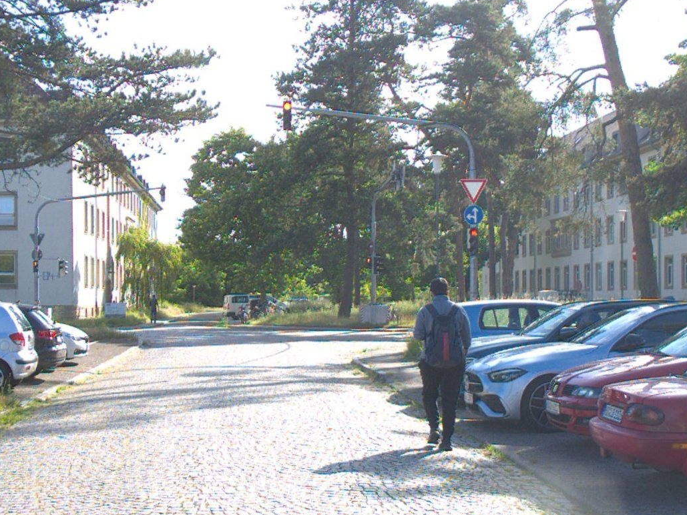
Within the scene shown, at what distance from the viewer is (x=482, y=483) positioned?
9.31 m

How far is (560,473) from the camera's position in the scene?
992cm

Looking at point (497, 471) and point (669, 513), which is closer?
point (669, 513)

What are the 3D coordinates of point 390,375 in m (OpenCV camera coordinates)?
(0.89, 2.16, 20.80)

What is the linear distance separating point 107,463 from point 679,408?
4.96 m

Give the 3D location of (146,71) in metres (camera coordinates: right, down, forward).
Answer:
(-7.14, -6.44, 38.84)

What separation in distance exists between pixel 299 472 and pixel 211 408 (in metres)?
5.49

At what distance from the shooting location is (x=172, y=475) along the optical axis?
29.9 ft

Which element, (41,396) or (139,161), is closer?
(41,396)

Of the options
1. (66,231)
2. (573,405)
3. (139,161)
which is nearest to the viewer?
(573,405)

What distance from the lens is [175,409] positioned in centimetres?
1472

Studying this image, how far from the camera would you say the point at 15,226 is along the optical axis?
2552 inches

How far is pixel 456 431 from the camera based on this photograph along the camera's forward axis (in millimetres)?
11588

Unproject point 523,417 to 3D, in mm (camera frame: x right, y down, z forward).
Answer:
(2150, 1840, 13103)

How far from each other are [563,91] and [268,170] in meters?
39.4

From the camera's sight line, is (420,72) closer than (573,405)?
No

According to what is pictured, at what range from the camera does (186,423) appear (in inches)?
510

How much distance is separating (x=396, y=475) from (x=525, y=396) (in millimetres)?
3922

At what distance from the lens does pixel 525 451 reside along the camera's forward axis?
11.4 metres

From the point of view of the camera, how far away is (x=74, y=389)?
1889 cm

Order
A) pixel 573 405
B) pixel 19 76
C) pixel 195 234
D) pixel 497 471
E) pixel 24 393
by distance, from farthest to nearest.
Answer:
pixel 195 234 → pixel 19 76 → pixel 24 393 → pixel 573 405 → pixel 497 471

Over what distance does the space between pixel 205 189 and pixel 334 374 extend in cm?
5683

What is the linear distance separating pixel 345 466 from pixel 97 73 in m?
31.3
